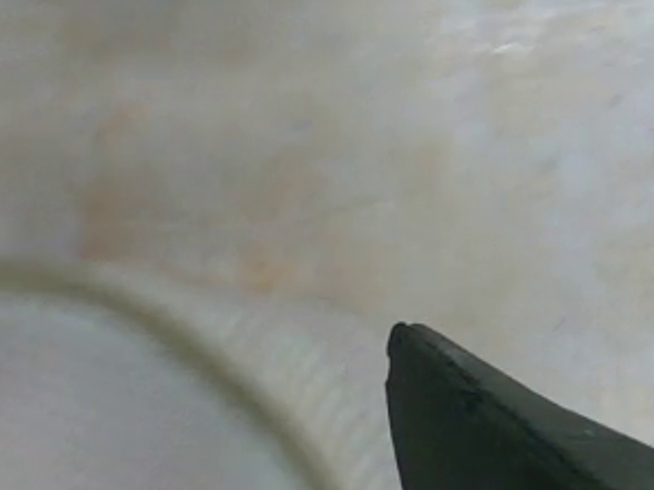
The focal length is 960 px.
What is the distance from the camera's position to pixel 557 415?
4.43 inches

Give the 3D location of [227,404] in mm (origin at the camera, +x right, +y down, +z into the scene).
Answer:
(-20, 30, 184)

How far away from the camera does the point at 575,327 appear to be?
0.818ft

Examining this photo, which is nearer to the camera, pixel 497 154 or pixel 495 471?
pixel 495 471

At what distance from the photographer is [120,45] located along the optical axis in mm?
268

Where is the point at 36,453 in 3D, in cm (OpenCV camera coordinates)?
(-5.7, 4.1, 18.2)

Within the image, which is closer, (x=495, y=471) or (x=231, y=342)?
(x=495, y=471)

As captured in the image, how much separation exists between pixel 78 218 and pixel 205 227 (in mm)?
37

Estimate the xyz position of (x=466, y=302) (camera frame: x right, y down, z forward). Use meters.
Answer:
(0.033, 0.014, 0.252)

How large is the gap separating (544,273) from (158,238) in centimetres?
10.0

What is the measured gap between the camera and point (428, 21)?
260mm

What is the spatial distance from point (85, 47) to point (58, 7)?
15mm

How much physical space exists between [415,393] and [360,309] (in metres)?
0.116

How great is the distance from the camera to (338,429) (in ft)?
0.828

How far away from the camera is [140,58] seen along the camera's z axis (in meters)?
0.267

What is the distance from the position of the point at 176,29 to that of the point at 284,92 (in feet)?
0.120

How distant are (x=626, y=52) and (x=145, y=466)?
15.7 centimetres

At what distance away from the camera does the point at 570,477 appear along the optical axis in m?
0.094

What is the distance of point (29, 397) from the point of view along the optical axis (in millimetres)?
181

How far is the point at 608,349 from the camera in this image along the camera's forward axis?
248mm

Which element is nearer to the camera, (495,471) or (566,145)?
(495,471)
